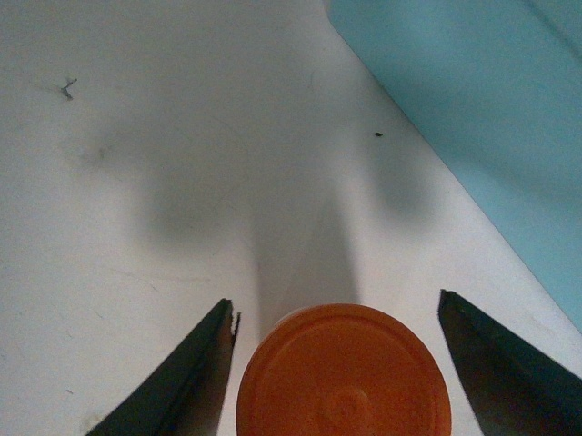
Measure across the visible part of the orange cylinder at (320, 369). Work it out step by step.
Physical span ≈ 4.1 cm
Edges: (246, 369), (438, 369)
Span in pixels = 438 − 246 = 192 px
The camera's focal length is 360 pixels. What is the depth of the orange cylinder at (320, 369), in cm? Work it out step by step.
Distance = focal length × physical span / span in pixels = 360 × 4.1 / 192 = 7.7 cm
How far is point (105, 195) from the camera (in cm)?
16.1
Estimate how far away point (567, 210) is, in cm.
12.6
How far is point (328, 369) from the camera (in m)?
0.076
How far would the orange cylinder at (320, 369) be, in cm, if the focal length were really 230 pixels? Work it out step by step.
Distance = focal length × physical span / span in pixels = 230 × 4.1 / 192 = 4.9 cm
